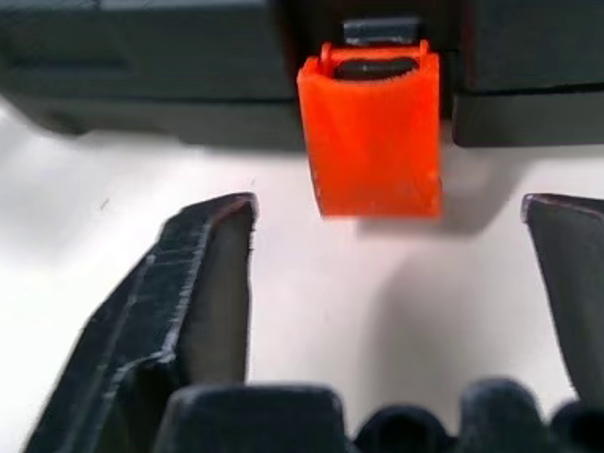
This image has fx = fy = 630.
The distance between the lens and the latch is 12 cm.
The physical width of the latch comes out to 3 cm.
